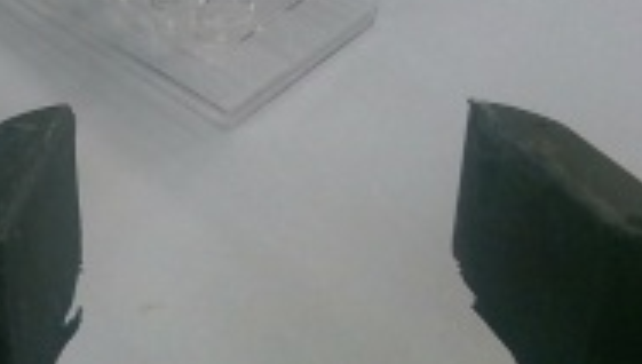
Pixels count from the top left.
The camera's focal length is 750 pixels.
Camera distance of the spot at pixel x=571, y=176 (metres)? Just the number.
0.086
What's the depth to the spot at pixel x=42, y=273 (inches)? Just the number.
3.3
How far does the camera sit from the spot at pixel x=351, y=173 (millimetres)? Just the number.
232
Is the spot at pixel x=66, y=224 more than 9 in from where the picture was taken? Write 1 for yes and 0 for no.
0
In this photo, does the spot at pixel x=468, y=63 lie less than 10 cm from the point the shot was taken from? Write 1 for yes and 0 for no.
0
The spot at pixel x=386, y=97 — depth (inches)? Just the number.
10.1
